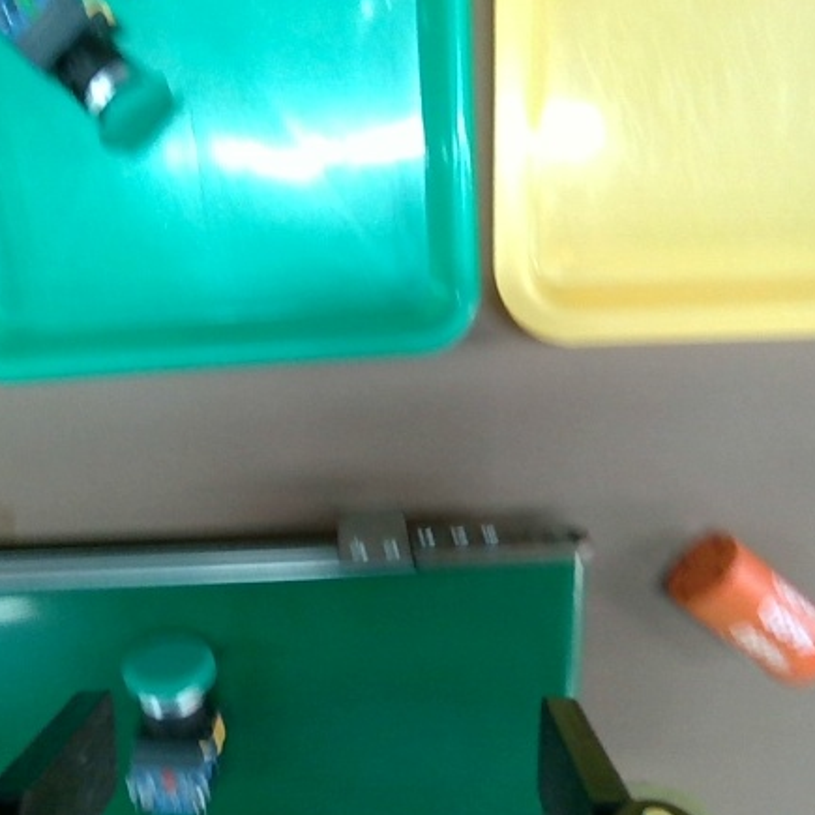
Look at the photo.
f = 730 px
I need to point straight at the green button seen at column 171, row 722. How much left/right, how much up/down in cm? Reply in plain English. Roughly 8.3 centimeters left and 8.3 centimeters down.
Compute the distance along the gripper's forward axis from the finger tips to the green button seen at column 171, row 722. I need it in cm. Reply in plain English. 15.8 centimeters or so.
